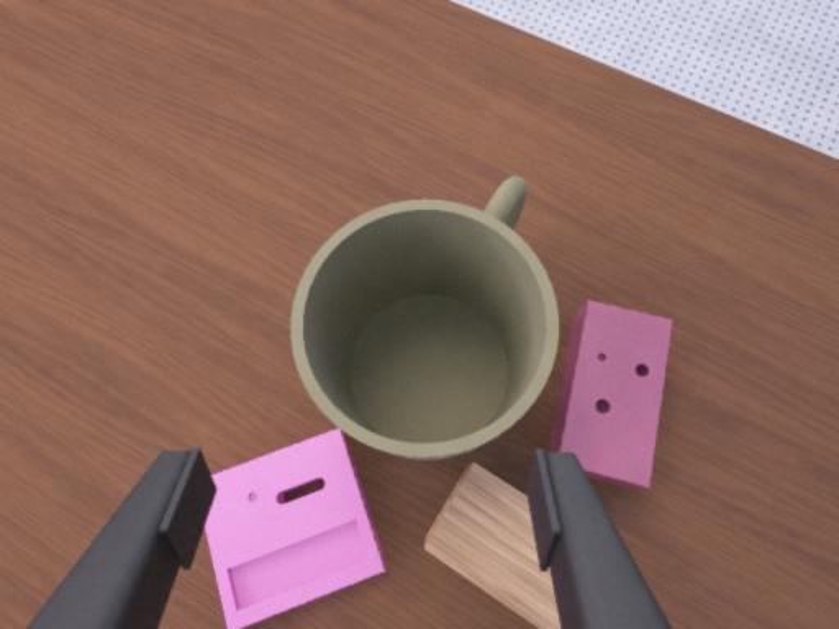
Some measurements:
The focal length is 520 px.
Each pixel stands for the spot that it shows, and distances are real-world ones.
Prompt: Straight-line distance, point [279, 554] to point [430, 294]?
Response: 14.9 centimetres.

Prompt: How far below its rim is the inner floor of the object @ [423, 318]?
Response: 9.1 centimetres.

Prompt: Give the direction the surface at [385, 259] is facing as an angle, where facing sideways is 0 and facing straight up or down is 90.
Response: 1°.

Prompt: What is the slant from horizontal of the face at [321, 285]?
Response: 89°.

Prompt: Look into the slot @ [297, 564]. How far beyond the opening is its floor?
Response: 0.5 centimetres.

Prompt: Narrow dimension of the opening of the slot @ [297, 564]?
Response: 1.9 centimetres.

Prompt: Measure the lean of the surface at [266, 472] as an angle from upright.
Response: 90°.

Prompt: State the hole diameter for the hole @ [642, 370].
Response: 0.6 centimetres.

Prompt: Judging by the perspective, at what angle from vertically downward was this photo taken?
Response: 17°.

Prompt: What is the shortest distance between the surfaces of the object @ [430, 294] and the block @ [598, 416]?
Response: 2.2 centimetres.

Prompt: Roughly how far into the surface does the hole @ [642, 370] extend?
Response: 1.1 centimetres.

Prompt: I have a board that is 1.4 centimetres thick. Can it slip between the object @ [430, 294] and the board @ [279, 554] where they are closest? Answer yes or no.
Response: No.

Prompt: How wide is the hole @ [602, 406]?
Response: 0.7 centimetres.

